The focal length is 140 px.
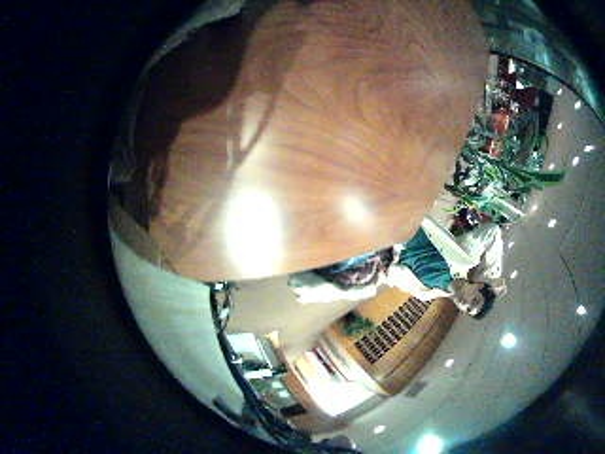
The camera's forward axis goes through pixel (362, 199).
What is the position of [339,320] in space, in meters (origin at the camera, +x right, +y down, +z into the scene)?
(-0.670, 3.434, 3.240)

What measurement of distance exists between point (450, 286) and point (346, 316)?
4080 millimetres

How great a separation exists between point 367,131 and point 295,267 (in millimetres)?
156

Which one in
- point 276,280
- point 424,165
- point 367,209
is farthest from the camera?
point 276,280

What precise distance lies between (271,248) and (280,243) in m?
0.01

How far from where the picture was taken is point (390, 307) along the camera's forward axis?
3.96m

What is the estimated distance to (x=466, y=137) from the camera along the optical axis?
0.881 ft

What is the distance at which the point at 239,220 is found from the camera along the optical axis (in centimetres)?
7.9

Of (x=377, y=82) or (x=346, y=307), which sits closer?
(x=377, y=82)

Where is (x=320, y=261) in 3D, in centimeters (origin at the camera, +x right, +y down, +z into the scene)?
(-5.2, 7.6, 16.2)

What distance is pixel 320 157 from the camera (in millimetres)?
99

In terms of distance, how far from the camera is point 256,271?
107mm

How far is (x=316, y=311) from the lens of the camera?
211.9cm

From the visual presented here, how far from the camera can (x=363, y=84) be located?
8.6 centimetres

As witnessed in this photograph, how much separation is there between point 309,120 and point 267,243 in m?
0.10

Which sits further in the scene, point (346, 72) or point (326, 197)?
point (326, 197)

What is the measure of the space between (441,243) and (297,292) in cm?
72.3

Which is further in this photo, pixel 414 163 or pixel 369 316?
pixel 369 316

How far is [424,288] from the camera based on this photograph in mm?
685

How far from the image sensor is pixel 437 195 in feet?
1.05

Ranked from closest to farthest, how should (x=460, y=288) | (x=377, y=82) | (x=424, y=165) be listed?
1. (x=377, y=82)
2. (x=424, y=165)
3. (x=460, y=288)

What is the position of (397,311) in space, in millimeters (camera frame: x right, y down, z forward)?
(1164, 3690, 3880)

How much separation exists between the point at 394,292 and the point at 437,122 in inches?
218.88
